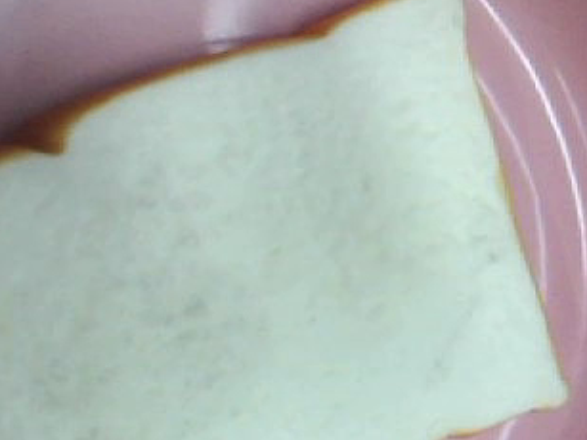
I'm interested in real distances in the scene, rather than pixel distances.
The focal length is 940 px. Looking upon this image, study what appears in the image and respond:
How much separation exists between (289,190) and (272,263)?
0.050ft

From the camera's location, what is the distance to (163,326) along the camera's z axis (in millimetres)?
182

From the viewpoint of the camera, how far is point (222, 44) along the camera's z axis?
8.25 inches

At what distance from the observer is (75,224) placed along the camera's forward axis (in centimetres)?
17.7

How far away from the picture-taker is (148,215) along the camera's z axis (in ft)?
0.596

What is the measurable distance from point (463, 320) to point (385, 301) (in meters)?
0.022

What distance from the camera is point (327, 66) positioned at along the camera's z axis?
7.79 inches

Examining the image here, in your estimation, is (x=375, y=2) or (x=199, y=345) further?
(x=375, y=2)

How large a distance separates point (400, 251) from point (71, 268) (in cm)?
6.9

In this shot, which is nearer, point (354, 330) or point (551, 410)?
point (354, 330)

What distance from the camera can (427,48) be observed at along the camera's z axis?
20.9 centimetres

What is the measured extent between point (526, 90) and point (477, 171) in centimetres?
3.6

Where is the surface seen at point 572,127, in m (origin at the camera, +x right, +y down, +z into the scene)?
(0.072, -0.024, 0.239)

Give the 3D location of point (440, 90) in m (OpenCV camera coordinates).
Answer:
(0.033, -0.029, 0.209)

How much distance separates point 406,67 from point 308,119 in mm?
27

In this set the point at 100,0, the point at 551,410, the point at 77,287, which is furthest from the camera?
the point at 551,410

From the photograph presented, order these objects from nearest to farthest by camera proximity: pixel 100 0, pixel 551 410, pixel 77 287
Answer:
pixel 77 287 → pixel 100 0 → pixel 551 410

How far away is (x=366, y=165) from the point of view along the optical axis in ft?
0.658

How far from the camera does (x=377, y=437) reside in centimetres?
20.3

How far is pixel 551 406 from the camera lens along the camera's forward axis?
22.7 centimetres

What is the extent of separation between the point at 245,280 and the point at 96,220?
1.22 inches

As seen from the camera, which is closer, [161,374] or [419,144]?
[161,374]

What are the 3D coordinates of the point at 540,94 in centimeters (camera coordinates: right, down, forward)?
(6.3, -3.2, 23.8)
